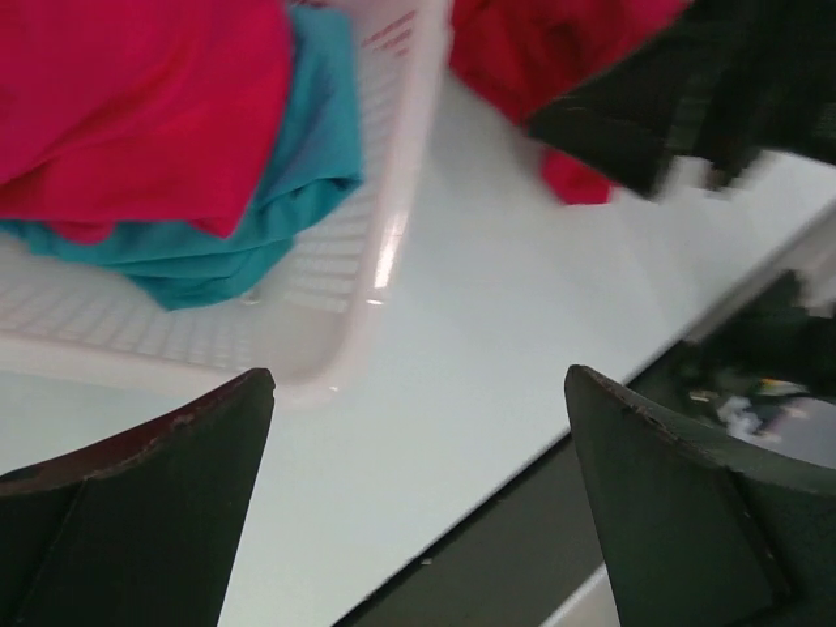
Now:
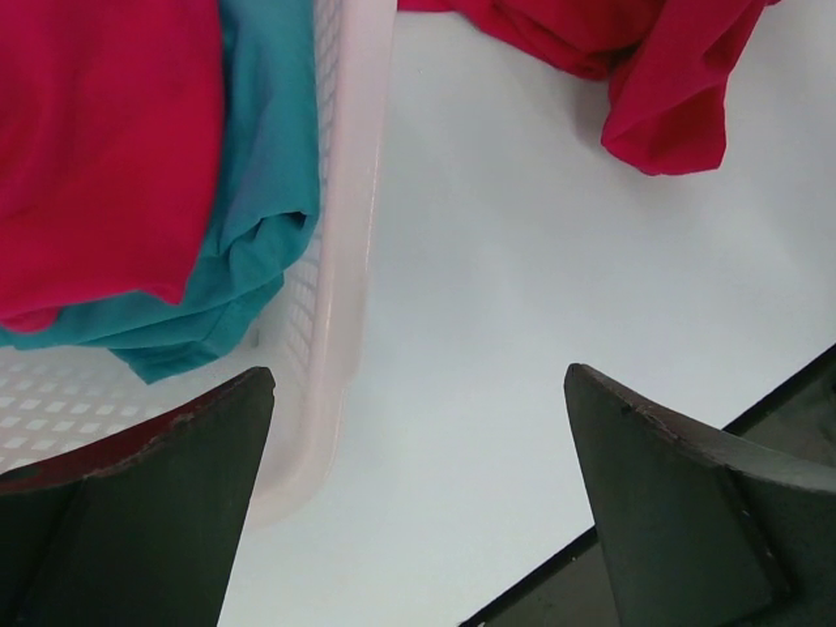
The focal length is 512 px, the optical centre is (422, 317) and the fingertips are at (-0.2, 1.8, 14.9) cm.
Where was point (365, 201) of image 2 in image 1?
[409, 176]
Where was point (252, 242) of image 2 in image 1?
[296, 198]
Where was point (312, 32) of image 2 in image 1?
[357, 58]
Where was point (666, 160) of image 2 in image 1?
[581, 192]
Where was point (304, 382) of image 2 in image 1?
[341, 306]
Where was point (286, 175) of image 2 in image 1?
[342, 151]
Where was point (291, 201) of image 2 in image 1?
[345, 169]
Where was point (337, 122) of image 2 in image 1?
[396, 117]
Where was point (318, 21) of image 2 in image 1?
[364, 54]
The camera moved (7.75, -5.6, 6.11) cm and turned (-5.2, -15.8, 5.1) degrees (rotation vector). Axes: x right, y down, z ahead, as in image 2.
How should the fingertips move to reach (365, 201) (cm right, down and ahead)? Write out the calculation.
Match in image 1: (409, 176)
Lens distortion: small
Without the rotation = (409, 176) rotated by (5.2, 15.8, -5.1) degrees = (539, 115)
Disparity in x = 539 - 365 = 174 px
Pixels from centre = 539 - 422 = 117 px
Depth = (focal length * move right - pixels from centre * move ahead) / disparity = (512 * 7.75 - 117 * 6.11) / 174 = (3968 - 714.87) / 174 = 3253.13 / 174 = 18.7 cm
Right of the camera = (x - centre x) * depth / focal length = (365 - 422) * 18.7 / 512 = -2.1 cm
Down from the camera = (y - centre y) * depth / focal length = (201 - 317) * 18.7 / 512 = -4.2 cm
Offset = (right, down, depth) - fingertips = (-2.1, -4.2, 18.7) - (-0.2, 1.8, 14.9) = (-1.9, -6.0, 3.8) cm
Would the fingertips close on that exact spot? no
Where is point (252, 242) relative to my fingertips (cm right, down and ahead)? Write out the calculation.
Match in image 1: (296, 198)
Lens distortion: small
Without the rotation = (296, 198) rotated by (5.2, 15.8, -5.1) degrees = (426, 158)
Disparity in x = 426 - 252 = 174 px
Pixels from centre = 426 - 422 = 4 px
Depth = (focal length * move right - pixels from centre * move ahead) / disparity = (512 * 7.75 - 4 * 6.11) / 174 = (3968 - 24.44) / 174 = 3943.56 / 174 = 22.7 cm
Right of the camera = (x - centre x) * depth / focal length = (252 - 422) * 22.7 / 512 = -7.5 cm
Down from the camera = (y - centre y) * depth / focal length = (242 - 317) * 22.7 / 512 = -3.3 cm
Offset = (right, down, depth) - fingertips = (-7.5, -3.3, 22.7) - (-0.2, 1.8, 14.9) = (-7.3, -5.1, 7.8) cm
Would the fingertips close on that exact spot? no
